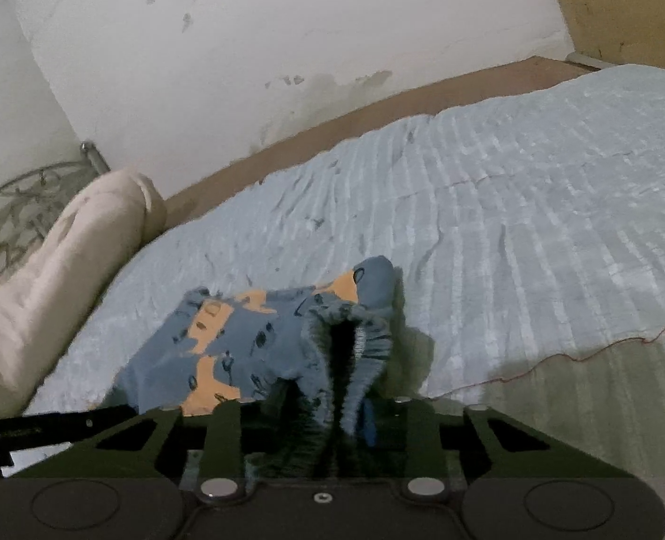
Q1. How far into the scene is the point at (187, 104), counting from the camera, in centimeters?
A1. around 134.7 centimeters

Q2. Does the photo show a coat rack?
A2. no

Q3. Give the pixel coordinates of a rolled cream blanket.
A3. (51, 278)

